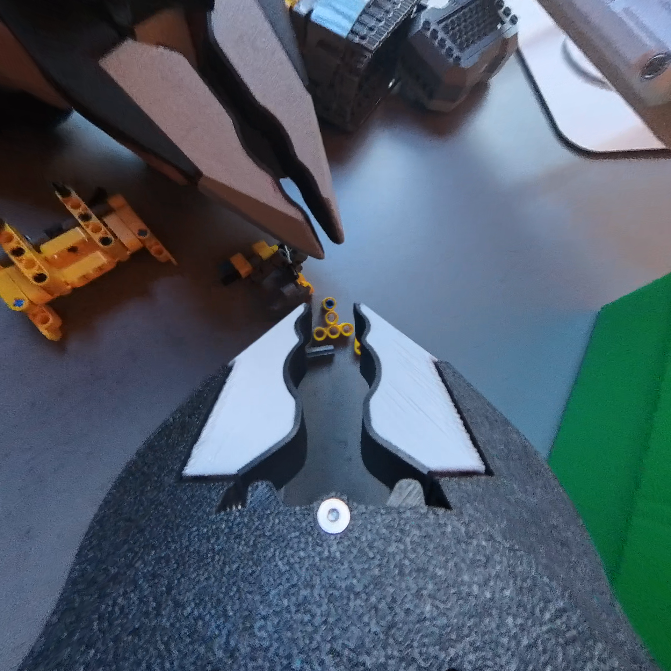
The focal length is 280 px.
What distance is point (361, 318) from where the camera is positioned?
123mm

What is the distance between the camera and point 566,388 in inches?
6.90

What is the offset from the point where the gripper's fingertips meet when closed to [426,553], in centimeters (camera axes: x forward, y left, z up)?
(-10.6, -1.6, -5.0)

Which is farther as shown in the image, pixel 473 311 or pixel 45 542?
pixel 473 311

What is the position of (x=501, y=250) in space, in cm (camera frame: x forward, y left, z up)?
(20.1, -11.9, 6.1)

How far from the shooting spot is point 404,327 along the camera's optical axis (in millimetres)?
176

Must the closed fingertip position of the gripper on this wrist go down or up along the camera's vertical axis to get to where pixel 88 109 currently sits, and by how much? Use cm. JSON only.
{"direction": "up", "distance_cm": 6.0}

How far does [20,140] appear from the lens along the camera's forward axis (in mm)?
184

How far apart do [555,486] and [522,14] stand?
0.45 metres

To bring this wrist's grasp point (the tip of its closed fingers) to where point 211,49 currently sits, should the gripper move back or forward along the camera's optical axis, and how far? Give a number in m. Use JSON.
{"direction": "back", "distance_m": 0.047}

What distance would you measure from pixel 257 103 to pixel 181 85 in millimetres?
27

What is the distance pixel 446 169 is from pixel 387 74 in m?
0.09

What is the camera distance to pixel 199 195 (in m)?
0.19

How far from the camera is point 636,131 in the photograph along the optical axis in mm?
247

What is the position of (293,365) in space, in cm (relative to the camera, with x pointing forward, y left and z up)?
(10.0, 1.5, -1.1)

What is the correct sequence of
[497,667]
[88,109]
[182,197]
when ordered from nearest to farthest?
1. [497,667]
2. [88,109]
3. [182,197]

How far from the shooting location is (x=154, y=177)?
0.19 m

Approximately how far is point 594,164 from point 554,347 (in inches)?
7.06

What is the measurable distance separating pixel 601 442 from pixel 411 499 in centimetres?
13.8

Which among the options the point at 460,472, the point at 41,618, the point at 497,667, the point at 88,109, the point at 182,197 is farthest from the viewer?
the point at 182,197

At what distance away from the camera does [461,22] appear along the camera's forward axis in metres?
0.21

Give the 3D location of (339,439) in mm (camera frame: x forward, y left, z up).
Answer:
(152, -2, -56)

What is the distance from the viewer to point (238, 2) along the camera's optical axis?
10.5 cm

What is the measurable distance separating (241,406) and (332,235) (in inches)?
4.06

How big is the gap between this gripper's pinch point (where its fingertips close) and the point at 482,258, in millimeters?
119

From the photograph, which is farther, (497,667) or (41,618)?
(41,618)

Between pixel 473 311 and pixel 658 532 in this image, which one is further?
pixel 473 311
